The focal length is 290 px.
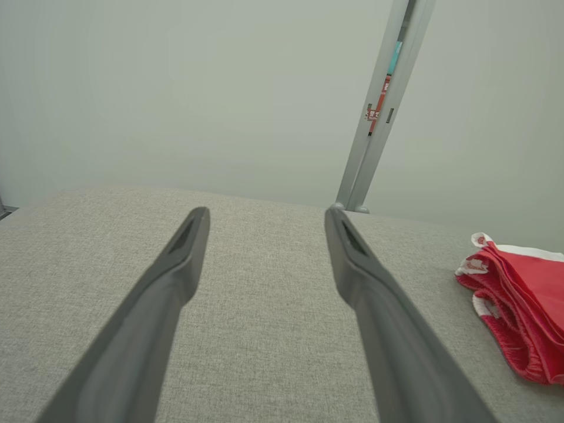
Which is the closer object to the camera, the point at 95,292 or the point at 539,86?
the point at 95,292

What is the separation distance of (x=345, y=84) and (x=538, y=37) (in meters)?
0.415

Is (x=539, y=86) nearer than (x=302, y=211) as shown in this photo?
No

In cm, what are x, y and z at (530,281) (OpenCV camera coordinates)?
(23.5, 6.7, 28.9)

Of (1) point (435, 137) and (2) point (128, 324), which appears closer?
(2) point (128, 324)

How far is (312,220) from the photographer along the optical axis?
1.385 feet

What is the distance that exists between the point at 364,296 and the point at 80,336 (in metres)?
0.229

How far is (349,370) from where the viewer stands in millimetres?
226

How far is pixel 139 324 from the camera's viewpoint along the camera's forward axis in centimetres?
6.2

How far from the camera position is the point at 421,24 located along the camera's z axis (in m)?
0.599

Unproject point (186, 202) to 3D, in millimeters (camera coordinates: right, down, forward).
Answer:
(-139, -14, 406)

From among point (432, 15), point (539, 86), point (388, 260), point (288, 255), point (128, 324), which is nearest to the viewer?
point (128, 324)

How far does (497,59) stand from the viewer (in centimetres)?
63.9

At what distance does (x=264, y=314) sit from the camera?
25.4 cm

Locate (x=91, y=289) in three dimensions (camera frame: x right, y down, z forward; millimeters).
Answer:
(-170, 71, 242)

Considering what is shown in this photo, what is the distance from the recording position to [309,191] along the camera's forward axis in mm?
772

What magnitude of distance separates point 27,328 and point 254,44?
615 mm

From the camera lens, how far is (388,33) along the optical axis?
0.603 meters

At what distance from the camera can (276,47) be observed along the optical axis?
0.602m

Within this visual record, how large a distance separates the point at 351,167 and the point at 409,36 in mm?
304

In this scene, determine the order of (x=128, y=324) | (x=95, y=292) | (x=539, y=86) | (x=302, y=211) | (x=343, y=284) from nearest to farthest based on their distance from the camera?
(x=128, y=324) → (x=343, y=284) → (x=95, y=292) → (x=302, y=211) → (x=539, y=86)

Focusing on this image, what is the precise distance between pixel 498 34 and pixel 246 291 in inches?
29.44

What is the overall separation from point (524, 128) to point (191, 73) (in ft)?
2.621
